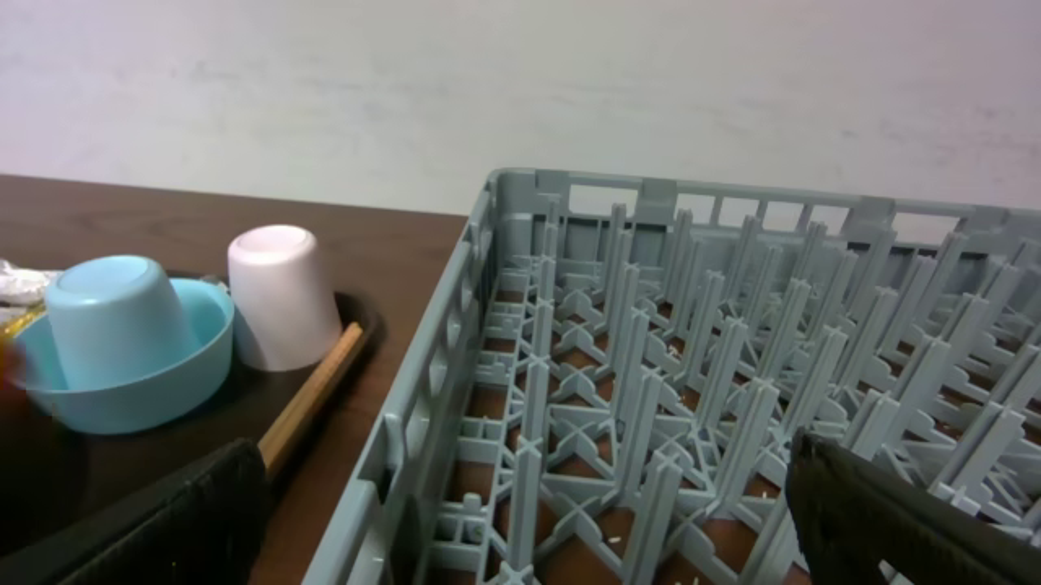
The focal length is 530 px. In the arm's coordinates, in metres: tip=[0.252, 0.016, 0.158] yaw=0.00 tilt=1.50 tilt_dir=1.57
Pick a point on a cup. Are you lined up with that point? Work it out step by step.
Cup: pixel (287, 317)
Spot straight below the gripper: below the image
Error right in the image ≈ -0.148 m
Error up in the image ≈ 0.226 m
Image right, in the arm's axes = (cos(yaw), sin(yaw)) = (cos(0.00), sin(0.00)) = (1.000, 0.000)
Image up, in the arm's axes = (-sin(yaw), cos(yaw)) = (0.000, 1.000)
Move = error right × image right + error up × image up = -0.148 × (1.000, 0.000) + 0.226 × (0.000, 1.000) = (-0.148, 0.226) m
New position = tip + move = (0.252, 0.016) + (-0.148, 0.226) = (0.104, 0.242) m
Length of the move = √((-0.148)² + 0.226²) = 0.270 m
Lined up (within 0.02 m)? 0.270 ≥ 0.02, so no
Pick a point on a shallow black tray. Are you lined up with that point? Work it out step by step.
Shallow black tray: pixel (70, 472)
Spot straight below the gripper: below the image
Error right in the image ≈ -0.238 m
Error up in the image ≈ 0.133 m
Image right, in the arm's axes = (cos(yaw), sin(yaw)) = (cos(0.00), sin(0.00)) = (1.000, 0.000)
Image up, in the arm's axes = (-sin(yaw), cos(yaw)) = (0.000, 1.000)
Move = error right × image right + error up × image up = -0.238 × (1.000, 0.000) + 0.133 × (0.000, 1.000) = (-0.238, 0.133) m
New position = tip + move = (0.252, 0.016) + (-0.238, 0.133) = (0.014, 0.149) m
Length of the move = √((-0.238)² + 0.133²) = 0.273 m
Lined up (within 0.02 m)? 0.273 ≥ 0.02, so no
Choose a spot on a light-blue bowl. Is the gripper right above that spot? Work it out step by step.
Light-blue bowl: pixel (132, 407)
Spot straight below the gripper: below the image
Error right in the image ≈ -0.210 m
Error up in the image ≈ 0.154 m
Image right, in the arm's axes = (cos(yaw), sin(yaw)) = (cos(0.00), sin(0.00)) = (1.000, 0.000)
Image up, in the arm's axes = (-sin(yaw), cos(yaw)) = (0.000, 1.000)
Move = error right × image right + error up × image up = -0.210 × (1.000, 0.000) + 0.154 × (0.000, 1.000) = (-0.210, 0.154) m
New position = tip + move = (0.252, 0.016) + (-0.210, 0.154) = (0.042, 0.170) m
Length of the move = √((-0.210)² + 0.154²) = 0.260 m
Lined up (within 0.02 m)? 0.260 ≥ 0.02, so no
